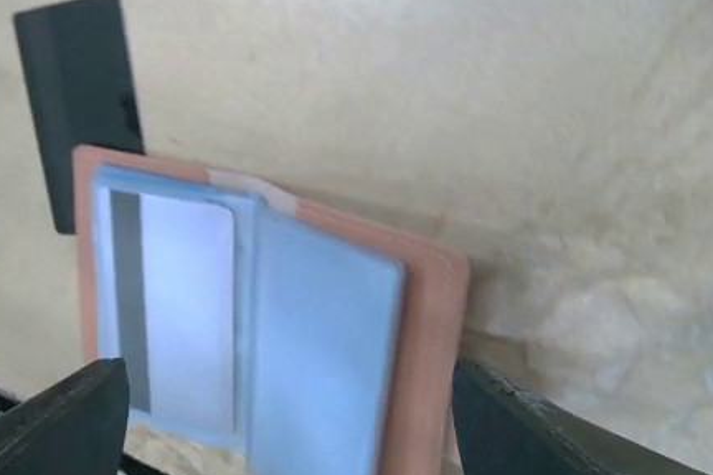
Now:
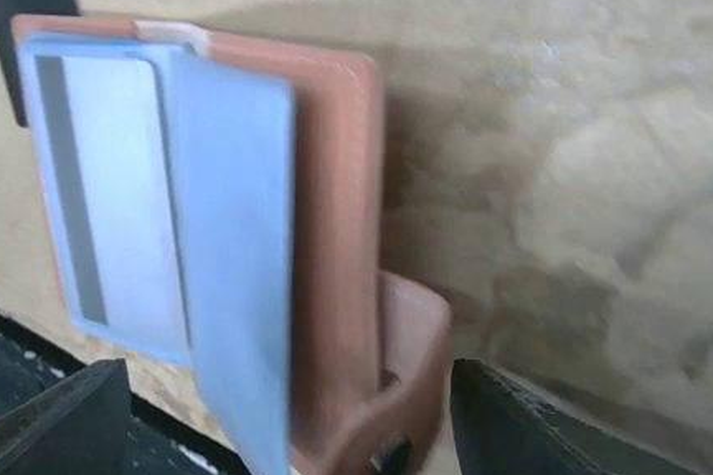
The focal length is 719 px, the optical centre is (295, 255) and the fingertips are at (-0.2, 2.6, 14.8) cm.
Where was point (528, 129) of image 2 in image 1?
[540, 289]
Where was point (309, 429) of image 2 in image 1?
out of view
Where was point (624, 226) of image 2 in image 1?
[607, 358]
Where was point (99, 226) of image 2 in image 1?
[155, 336]
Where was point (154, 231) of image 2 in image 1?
[215, 342]
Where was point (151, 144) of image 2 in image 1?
[223, 274]
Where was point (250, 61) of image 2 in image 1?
[346, 233]
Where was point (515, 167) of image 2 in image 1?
[529, 313]
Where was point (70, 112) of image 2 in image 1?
[141, 241]
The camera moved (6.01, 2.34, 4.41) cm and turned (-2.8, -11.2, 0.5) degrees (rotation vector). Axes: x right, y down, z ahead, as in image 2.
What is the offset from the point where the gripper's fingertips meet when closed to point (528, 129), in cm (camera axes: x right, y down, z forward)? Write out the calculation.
In image 1: (540, 289)
Lens distortion: small
Without the rotation = (540, 289) rotated by (2.8, 11.2, -0.5) degrees = (710, 252)
Disparity in x = 710 - 528 = 182 px
Pixels from centre = 710 - 295 = 415 px
Depth = (focal length × move right - pixels from centre × move ahead) / disparity = (719 × 6.01 - 415 × 4.41) / 182 = (4321.19 - 1830.15) / 182 = 2491.04 / 182 = 13.7 cm
Right of the camera = (x - centre x) × depth / focal length = (528 - 295) × 13.7 / 719 = 4.4 cm
Down from the camera = (y - centre y) × depth / focal length = (129 - 255) × 13.7 / 719 = -2.4 cm
From the fingertips = (right, down, depth) - fingertips = (4.4, -2.4, 13.7) - (-0.2, 2.6, 14.8) = (4.6, -5.0, -1.1) cm
Would the fingertips close on that exact spot? no
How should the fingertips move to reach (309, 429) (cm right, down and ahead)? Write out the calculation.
In image 1: out of view, so can't triangulate
Depth ≈ 14.8 cm
Right of the camera = (x - centre x) × depth / focal length = (309 - 295) × 14.8 / 719 = 0.3 cm
Down from the camera = (y - centre y) × depth / focal length = (429 - 255) × 14.8 / 719 = 3.6 cm
From the fingertips = (right, down, depth) - fingertips = (0.3, 3.6, 14.8) - (-0.2, 2.6, 14.8) = (0.5, 1.0, 0.0) cm
Would the fingertips close on that exact spot? yes
